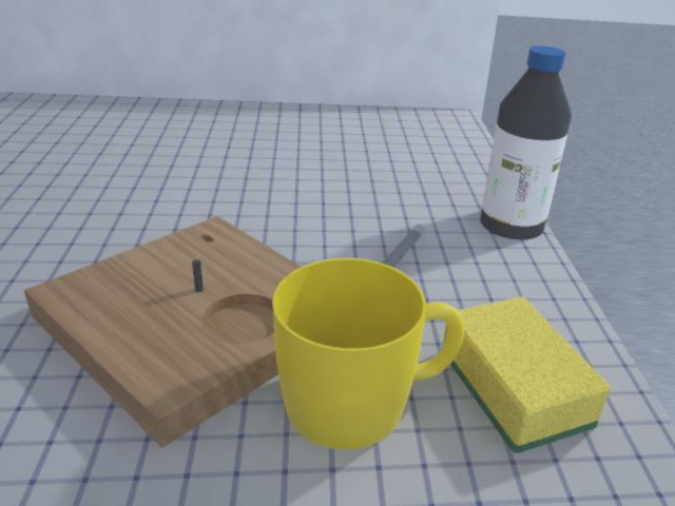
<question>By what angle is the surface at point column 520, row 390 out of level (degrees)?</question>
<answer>~1°.</answer>
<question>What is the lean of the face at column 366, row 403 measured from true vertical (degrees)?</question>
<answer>~4°.</answer>
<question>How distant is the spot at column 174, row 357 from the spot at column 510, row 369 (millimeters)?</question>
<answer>~205 mm.</answer>
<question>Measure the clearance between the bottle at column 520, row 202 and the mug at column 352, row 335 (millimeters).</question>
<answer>~209 mm.</answer>
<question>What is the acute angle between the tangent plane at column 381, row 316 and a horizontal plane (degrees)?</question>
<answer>~87°.</answer>
